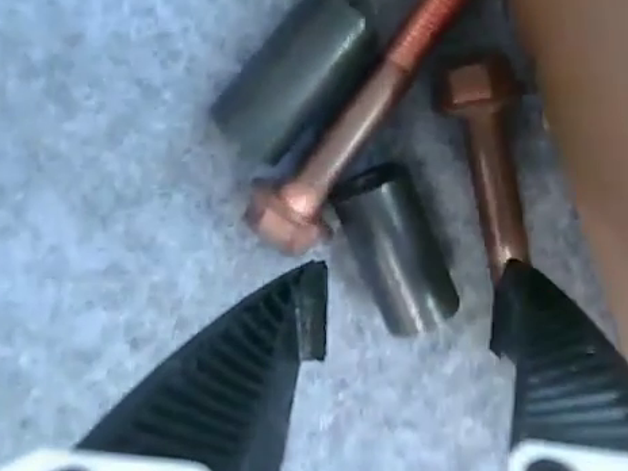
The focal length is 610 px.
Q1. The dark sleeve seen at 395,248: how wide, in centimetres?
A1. 1.8 cm.

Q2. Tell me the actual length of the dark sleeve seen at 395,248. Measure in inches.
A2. 1.4 in.

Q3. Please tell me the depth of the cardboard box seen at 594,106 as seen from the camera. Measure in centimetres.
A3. 10.5 cm.

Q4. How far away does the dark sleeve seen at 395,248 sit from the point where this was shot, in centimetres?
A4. 12.6 cm.

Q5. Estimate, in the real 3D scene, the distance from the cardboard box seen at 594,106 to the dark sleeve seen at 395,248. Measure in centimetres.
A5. 4.9 cm.

